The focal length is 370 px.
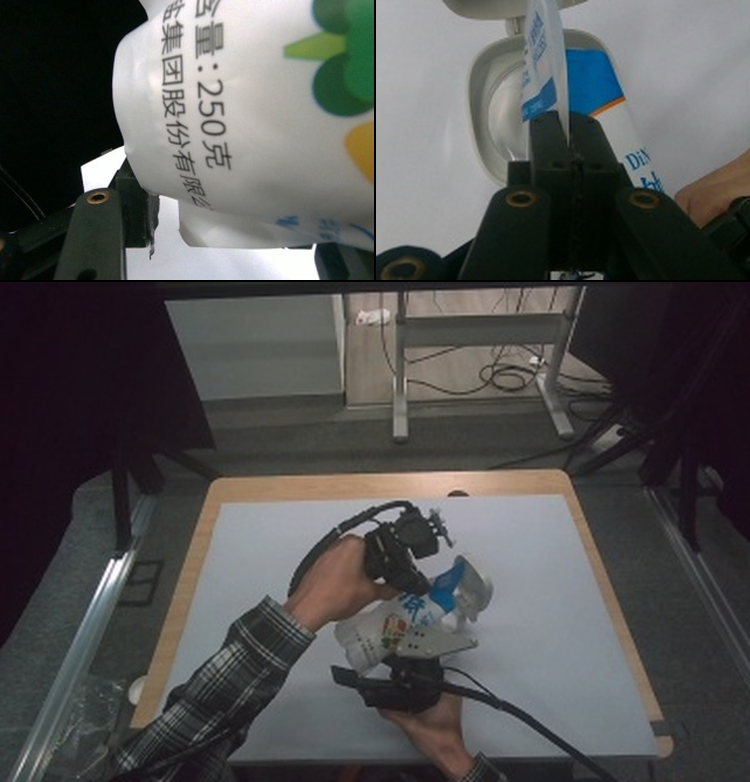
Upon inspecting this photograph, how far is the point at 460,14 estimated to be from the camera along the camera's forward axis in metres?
0.162

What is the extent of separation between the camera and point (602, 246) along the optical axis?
0.296ft

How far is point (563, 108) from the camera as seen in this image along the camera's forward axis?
0.123 m

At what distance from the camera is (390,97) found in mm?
268

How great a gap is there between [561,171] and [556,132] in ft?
0.084

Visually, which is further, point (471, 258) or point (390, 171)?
point (390, 171)

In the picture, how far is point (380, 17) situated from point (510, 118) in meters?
0.159

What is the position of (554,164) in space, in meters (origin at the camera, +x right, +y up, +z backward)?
(-0.002, -0.006, -0.091)

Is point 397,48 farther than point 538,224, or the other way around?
point 397,48

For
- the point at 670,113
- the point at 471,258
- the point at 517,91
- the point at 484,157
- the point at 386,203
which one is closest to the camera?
the point at 471,258

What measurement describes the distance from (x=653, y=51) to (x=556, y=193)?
23.3 cm

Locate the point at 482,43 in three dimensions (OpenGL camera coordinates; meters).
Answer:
(-0.061, 0.073, -0.279)

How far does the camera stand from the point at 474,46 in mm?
278

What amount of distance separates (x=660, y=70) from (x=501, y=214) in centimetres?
24.6

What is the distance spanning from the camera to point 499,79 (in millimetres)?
190

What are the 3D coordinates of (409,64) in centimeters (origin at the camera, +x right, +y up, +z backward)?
(-11.6, 5.7, -27.2)

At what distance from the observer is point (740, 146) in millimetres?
292

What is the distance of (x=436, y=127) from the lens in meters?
0.270

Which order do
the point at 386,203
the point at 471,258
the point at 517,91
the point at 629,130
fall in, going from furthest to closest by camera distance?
the point at 386,203 > the point at 517,91 > the point at 629,130 > the point at 471,258

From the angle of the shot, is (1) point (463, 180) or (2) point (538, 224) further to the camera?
(1) point (463, 180)

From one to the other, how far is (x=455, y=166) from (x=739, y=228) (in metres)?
0.192

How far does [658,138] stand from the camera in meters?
0.287

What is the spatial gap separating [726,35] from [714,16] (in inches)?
0.69
